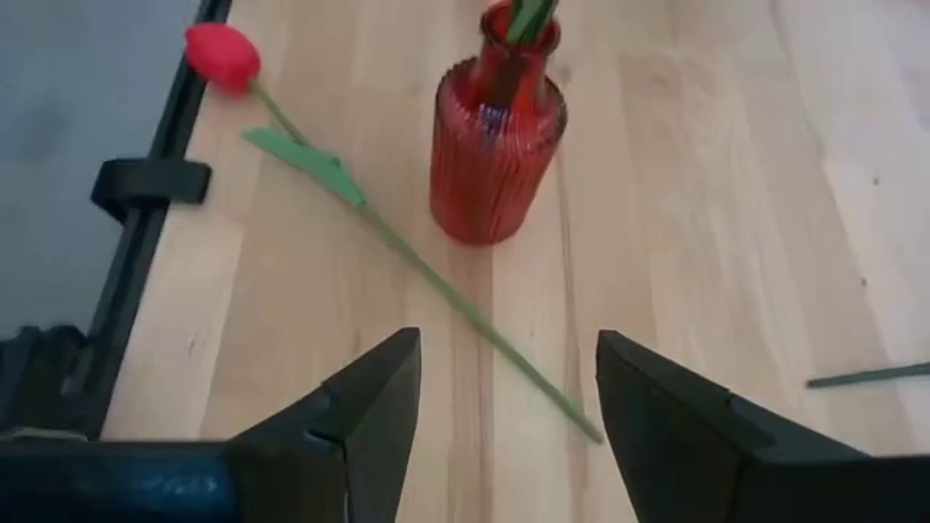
Input: How far forward along the gripper's axis does the red vase sit relative to the gripper's fingertips? Answer in a sentence.
Output: The along-axis distance from the fingertips to the red vase works out to 10.6 centimetres.
Input: What vertical offset, in the gripper frame, lies between the red vase and the gripper's approach axis? Answer in a sentence.
Output: In tool coordinates, the vertical delta from the gripper's pointing axis to the red vase is 4.5 centimetres up.
